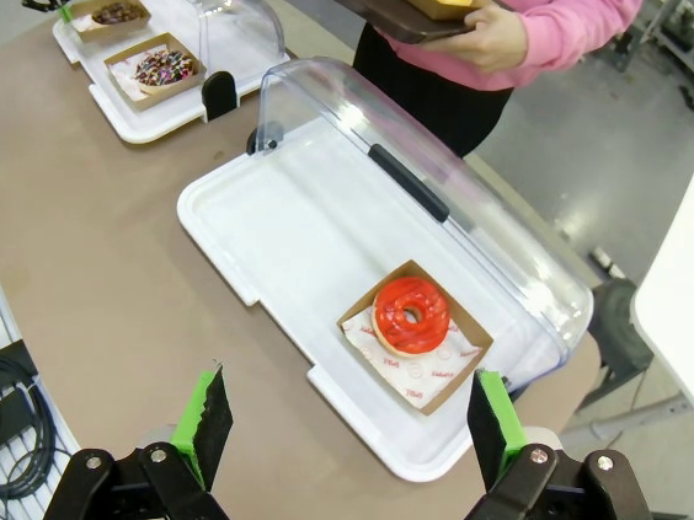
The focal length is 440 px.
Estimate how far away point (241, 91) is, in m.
0.634
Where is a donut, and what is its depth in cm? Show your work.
Pixel: (406, 298)
Edge pixels: (410, 277), (410, 355)
Apparent size = 355 - 277 = 78 px
True size ≈ 9.2 cm
Depth = focal length * true size / apparent size = 440 * 9.2 / 78 = 51.9 cm
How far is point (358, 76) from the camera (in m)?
0.458
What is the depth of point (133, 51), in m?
0.647
